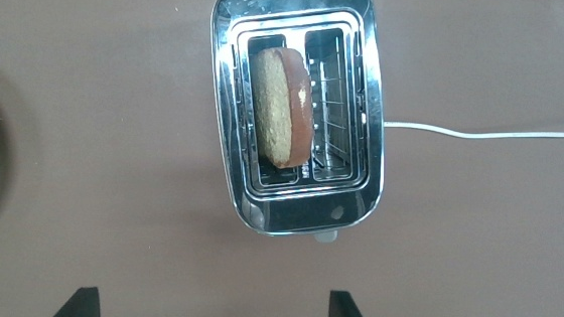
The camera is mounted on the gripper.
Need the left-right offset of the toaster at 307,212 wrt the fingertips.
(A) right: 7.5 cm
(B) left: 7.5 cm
(A)
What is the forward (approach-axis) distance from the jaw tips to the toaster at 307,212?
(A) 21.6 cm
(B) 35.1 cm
(A)
